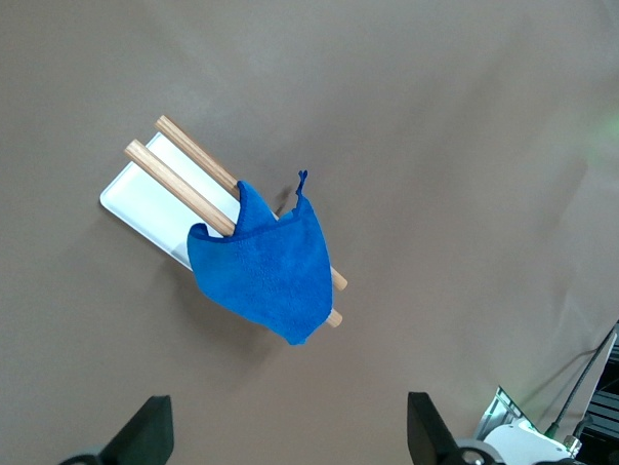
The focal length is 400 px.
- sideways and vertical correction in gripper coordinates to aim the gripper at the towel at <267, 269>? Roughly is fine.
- Left: 3 centimetres, up: 3 centimetres
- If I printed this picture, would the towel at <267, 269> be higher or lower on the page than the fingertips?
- Higher
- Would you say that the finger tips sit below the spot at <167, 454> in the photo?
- No
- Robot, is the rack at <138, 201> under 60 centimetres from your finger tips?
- Yes
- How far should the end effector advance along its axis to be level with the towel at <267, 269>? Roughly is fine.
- About 17 centimetres
